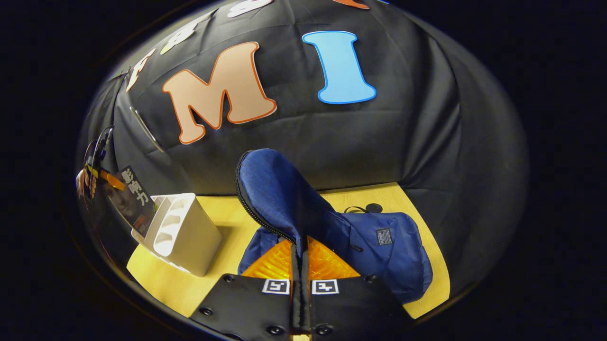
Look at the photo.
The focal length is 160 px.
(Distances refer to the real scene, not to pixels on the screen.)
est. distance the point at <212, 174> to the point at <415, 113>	0.74 m
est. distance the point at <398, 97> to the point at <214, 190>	0.77 m
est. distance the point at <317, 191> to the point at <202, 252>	0.45 m
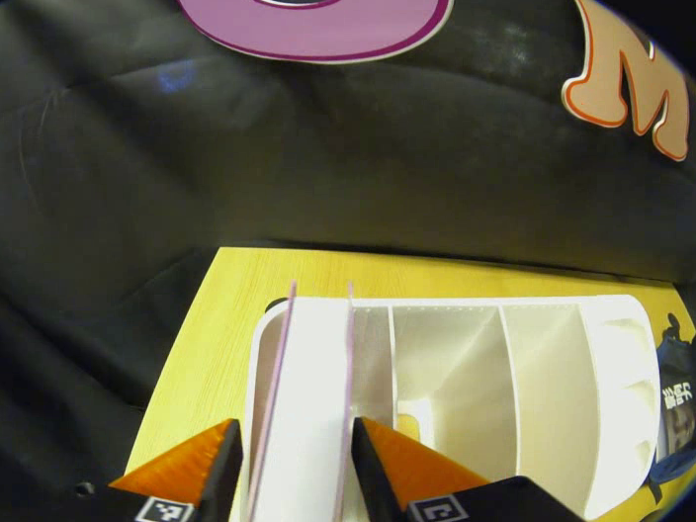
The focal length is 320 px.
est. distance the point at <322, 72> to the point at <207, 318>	0.35 m
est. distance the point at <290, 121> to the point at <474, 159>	0.19 m
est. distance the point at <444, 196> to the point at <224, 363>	0.34 m
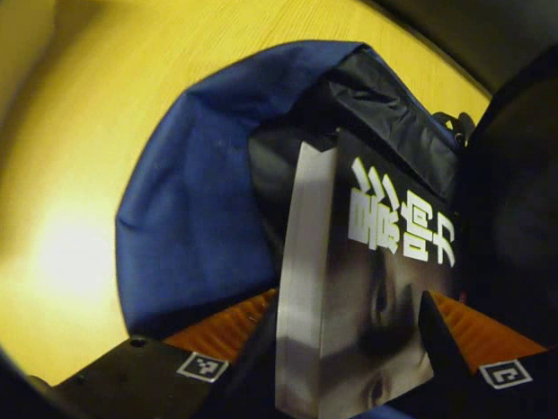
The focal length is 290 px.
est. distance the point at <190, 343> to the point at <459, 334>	0.10 m
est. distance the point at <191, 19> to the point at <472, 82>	0.43 m
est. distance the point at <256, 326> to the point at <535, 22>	0.43 m
